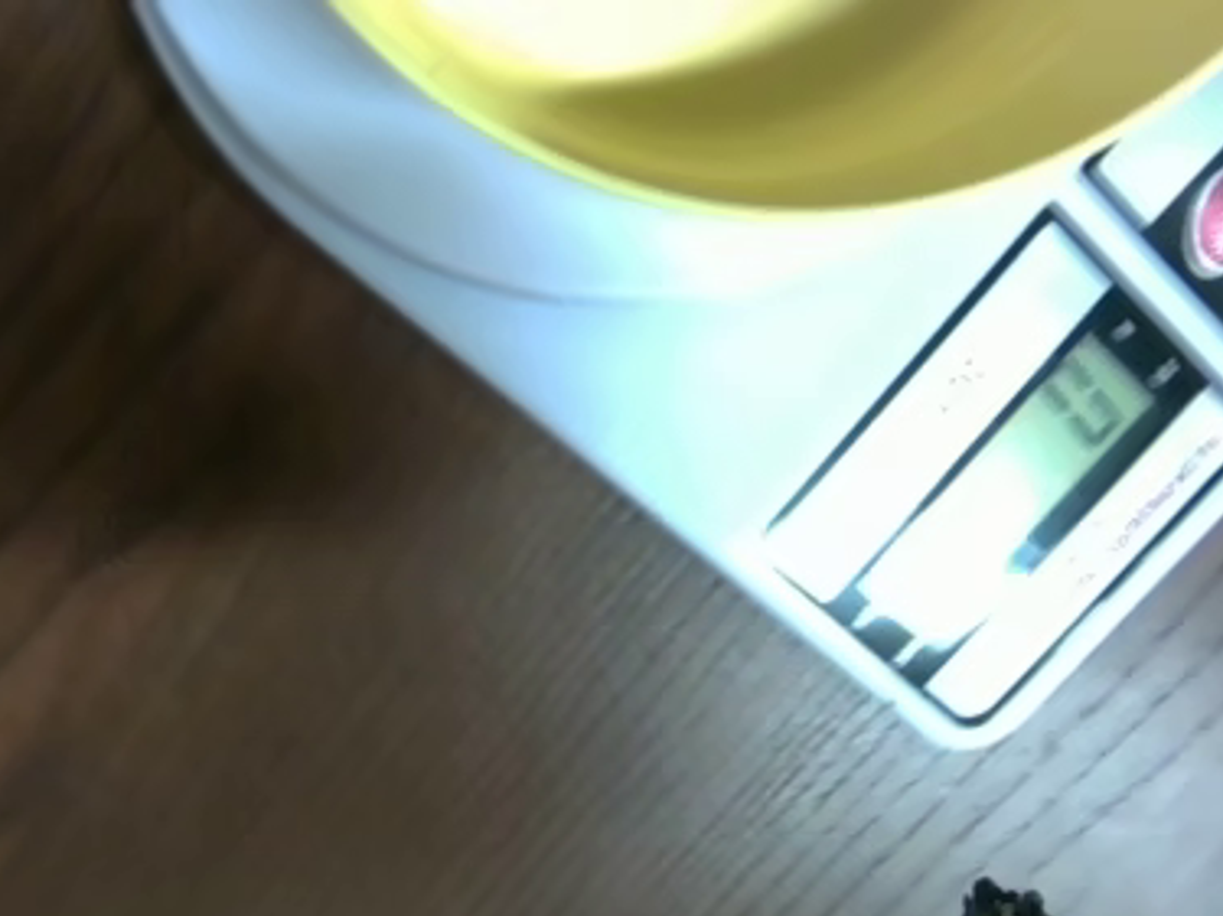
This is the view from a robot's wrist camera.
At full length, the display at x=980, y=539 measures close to 5 centimetres.
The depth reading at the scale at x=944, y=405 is 17 centimetres.
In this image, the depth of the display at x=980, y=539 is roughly 17 centimetres.
